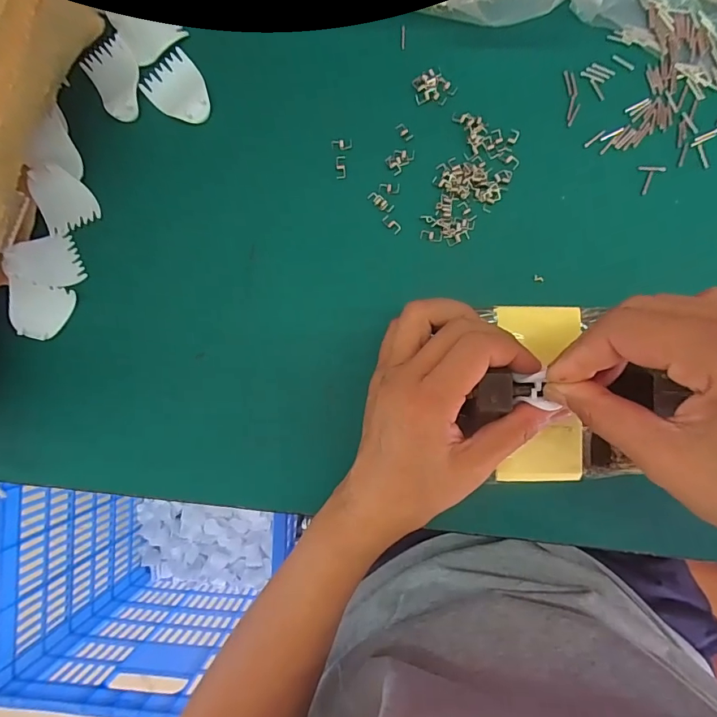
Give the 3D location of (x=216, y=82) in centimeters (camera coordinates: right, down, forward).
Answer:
(-10.0, -19.5, 30.7)

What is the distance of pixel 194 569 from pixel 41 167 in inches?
36.46

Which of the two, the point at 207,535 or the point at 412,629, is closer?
the point at 412,629

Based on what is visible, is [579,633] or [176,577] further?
[176,577]

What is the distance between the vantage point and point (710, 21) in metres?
0.271

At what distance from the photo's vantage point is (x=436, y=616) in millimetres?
321

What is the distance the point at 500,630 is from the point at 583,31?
1.309 ft

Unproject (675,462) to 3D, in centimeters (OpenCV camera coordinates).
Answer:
(12.2, 4.0, 16.7)

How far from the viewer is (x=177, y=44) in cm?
30.7

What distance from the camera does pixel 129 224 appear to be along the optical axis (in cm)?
31.7

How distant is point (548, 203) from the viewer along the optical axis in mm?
284

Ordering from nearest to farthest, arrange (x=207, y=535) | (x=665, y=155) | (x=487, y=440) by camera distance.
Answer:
(x=487, y=440) → (x=665, y=155) → (x=207, y=535)

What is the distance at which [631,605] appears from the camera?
0.344m

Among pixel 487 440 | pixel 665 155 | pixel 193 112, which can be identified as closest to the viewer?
pixel 487 440

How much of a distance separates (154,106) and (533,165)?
0.267 m

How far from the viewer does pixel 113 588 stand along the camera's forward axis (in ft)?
3.032

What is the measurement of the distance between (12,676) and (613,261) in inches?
38.99

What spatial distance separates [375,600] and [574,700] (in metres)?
0.167

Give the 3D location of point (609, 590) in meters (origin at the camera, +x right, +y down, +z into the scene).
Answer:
(0.201, 0.186, 0.349)

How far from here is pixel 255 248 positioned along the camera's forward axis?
310mm

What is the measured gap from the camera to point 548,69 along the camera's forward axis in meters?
0.284

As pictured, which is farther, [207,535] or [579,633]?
[207,535]

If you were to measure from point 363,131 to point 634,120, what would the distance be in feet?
0.572
